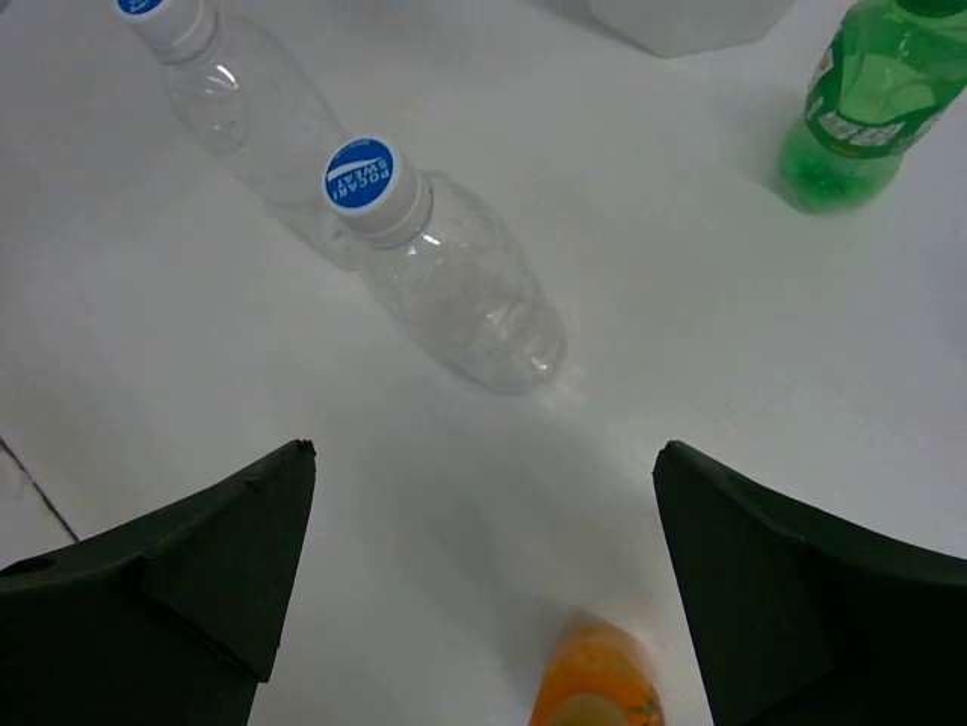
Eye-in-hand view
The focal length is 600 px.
[request] Counting pixel columns from the left edge, does the blue-capped bottle at x=446, y=280 sit in a higher-numbered column than the orange bottle at x=597, y=693?
A. no
B. yes
[reply] A
[request] In a copy of this image mirrored left-to-right, is the orange bottle at x=597, y=693 to the left or right of the blue-capped bottle at x=446, y=280?
A. left
B. right
[reply] A
